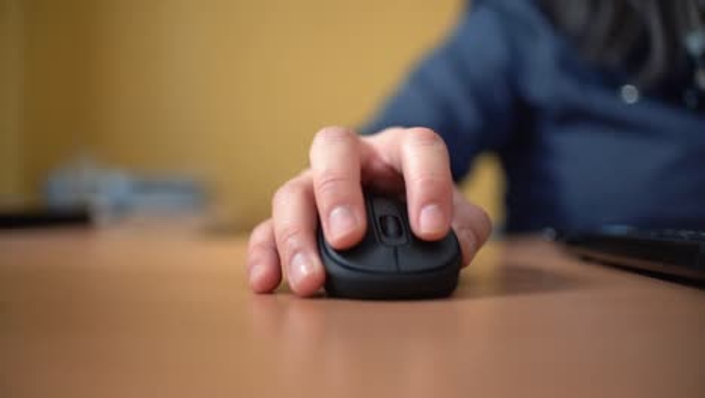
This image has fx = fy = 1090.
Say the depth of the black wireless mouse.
Approx. 471 mm.
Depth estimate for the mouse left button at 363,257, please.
Approx. 473 mm.
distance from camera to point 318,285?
Approx. 478 mm.
